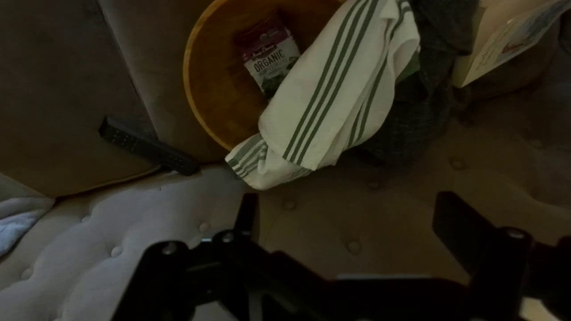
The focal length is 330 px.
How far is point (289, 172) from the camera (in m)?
0.557
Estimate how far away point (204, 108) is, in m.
0.511
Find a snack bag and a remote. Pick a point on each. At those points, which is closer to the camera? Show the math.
Snack bag: at (270, 55), depth ≈ 52.1 cm
Remote: at (147, 145), depth ≈ 62.3 cm
Depths: 52.1 < 62.3
Closer: snack bag
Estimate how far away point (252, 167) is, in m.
0.550
